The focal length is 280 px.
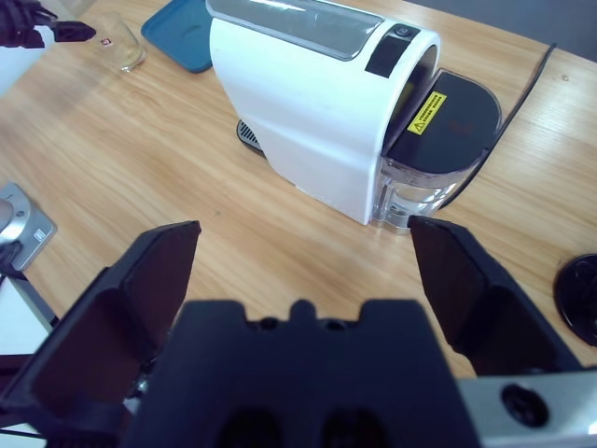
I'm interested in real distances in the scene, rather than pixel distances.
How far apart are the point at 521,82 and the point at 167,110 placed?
60.4 cm

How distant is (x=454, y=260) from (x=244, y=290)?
337 mm

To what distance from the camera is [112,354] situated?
7.3cm

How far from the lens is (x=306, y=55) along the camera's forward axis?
0.218 meters

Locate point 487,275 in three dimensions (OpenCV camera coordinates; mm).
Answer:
(49, 10, 74)

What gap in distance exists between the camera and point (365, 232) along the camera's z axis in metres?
0.387

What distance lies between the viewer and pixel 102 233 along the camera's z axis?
1.516ft

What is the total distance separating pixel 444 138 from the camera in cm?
22.7

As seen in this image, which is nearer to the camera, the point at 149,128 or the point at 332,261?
the point at 332,261

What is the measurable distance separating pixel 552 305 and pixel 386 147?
28.7 centimetres

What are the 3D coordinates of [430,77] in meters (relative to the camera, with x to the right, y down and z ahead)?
(0.111, -0.142, 0.245)

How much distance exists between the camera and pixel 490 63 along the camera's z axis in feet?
1.430

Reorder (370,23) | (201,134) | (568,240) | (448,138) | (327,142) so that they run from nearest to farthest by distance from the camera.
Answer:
1. (370,23)
2. (448,138)
3. (327,142)
4. (568,240)
5. (201,134)

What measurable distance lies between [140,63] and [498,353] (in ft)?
2.494

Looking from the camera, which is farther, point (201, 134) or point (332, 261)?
point (201, 134)

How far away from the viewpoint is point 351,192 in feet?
1.049

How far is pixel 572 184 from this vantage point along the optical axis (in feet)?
1.179

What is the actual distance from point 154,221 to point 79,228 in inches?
5.71

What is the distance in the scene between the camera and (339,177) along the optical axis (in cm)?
30.6

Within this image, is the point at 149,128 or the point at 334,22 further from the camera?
the point at 149,128

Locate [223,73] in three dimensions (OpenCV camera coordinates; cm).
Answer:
(-8.1, -16.2, 27.3)

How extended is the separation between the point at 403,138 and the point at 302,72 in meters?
0.099

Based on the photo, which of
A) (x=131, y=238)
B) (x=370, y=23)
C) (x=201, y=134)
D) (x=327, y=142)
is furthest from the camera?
(x=201, y=134)
